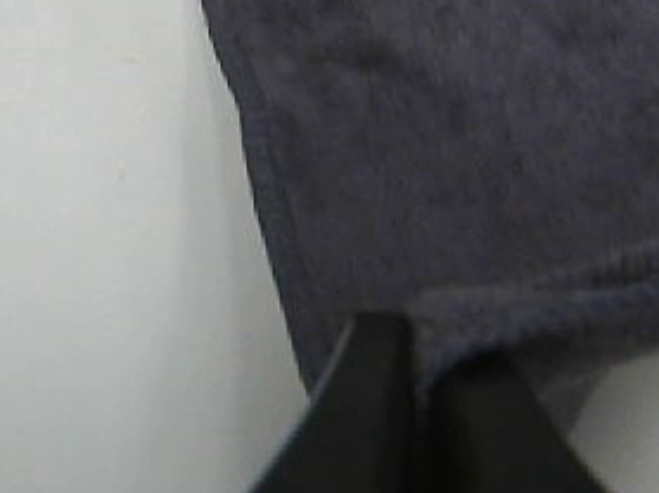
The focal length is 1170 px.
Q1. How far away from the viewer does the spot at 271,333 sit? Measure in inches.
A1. approx. 9.3 inches

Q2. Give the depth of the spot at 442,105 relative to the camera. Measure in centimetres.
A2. approx. 25.5 centimetres

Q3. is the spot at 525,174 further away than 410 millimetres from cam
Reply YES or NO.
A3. NO

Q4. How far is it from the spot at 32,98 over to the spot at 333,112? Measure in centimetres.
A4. approx. 6.8 centimetres

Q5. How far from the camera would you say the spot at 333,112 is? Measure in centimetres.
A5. approx. 25.6 centimetres

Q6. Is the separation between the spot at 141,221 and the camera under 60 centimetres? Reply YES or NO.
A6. YES

